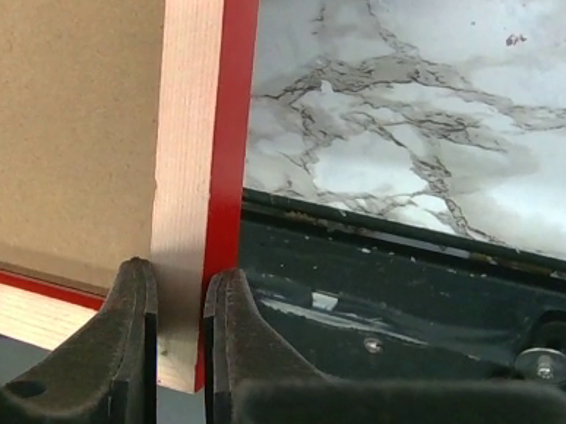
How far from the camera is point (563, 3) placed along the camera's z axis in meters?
0.229

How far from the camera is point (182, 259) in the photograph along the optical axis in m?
0.126

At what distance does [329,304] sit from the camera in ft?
1.232

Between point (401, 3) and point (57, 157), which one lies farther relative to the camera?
point (401, 3)

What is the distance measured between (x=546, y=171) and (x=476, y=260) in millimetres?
66

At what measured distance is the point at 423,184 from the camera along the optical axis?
29.9cm

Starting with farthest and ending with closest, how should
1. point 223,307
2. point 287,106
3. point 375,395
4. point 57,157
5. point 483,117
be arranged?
point 287,106
point 483,117
point 57,157
point 223,307
point 375,395

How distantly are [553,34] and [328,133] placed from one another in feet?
0.352

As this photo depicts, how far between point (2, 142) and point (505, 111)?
8.17 inches

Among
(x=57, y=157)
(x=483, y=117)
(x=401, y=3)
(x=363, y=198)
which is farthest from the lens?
(x=363, y=198)

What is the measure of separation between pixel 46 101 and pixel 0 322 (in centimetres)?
6.6

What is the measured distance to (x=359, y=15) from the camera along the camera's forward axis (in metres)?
0.256

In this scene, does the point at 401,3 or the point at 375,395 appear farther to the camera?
the point at 401,3

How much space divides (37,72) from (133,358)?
0.330 ft

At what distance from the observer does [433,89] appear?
10.49 inches

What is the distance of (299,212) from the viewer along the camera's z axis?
0.339 metres

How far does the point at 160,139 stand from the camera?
12.2cm

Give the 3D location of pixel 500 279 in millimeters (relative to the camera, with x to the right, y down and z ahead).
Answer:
(116, 36, 323)

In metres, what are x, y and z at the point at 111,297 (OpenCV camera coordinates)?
(-0.034, 0.017, 0.110)

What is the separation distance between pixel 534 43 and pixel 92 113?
0.183m

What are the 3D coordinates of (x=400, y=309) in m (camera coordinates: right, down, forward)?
(0.070, 0.059, 0.358)

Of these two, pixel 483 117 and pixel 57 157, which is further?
pixel 483 117

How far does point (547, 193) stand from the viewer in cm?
28.0
